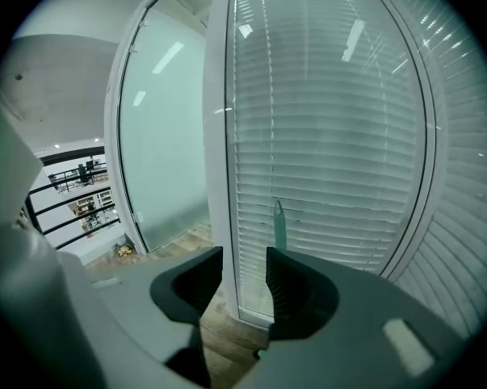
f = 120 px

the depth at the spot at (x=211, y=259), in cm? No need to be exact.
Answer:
8
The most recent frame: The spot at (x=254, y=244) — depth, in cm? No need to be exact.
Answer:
31
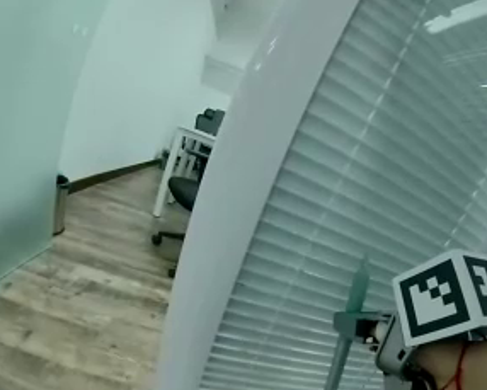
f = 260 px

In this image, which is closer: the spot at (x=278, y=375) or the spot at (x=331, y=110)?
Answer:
spot at (x=331, y=110)
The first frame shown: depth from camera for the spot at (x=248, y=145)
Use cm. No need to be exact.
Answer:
24
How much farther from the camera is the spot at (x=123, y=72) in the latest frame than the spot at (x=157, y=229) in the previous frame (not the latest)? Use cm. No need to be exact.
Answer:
137
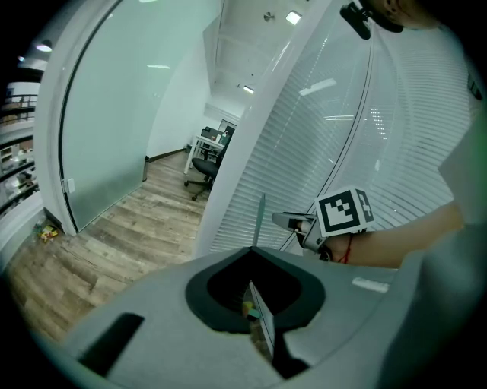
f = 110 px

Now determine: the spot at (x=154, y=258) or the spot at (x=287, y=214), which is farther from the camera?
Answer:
spot at (x=154, y=258)
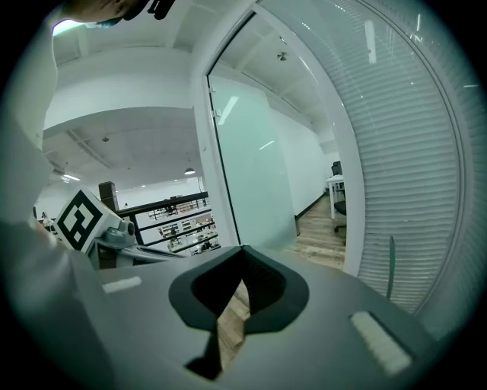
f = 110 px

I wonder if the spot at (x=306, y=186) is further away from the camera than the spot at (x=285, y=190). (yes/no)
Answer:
Yes
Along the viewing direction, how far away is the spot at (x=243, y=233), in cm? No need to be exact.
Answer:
110
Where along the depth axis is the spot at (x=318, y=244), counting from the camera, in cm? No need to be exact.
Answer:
132
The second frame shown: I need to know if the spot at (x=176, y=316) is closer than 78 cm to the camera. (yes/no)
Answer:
Yes
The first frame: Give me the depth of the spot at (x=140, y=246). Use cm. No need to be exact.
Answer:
85
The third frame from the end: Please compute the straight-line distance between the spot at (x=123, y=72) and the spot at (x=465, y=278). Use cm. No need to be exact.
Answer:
280
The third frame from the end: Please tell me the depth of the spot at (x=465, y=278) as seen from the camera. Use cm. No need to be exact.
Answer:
13
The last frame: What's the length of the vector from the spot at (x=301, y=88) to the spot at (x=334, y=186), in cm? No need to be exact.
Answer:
300
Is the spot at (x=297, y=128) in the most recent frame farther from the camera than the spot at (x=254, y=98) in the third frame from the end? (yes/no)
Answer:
Yes
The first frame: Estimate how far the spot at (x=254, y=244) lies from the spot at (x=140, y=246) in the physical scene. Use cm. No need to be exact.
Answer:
113
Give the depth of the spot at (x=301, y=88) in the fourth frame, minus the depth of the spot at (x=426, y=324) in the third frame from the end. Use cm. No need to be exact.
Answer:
242
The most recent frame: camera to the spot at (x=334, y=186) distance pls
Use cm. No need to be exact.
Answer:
208
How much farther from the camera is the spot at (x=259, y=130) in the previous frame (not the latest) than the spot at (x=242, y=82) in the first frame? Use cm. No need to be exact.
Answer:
12
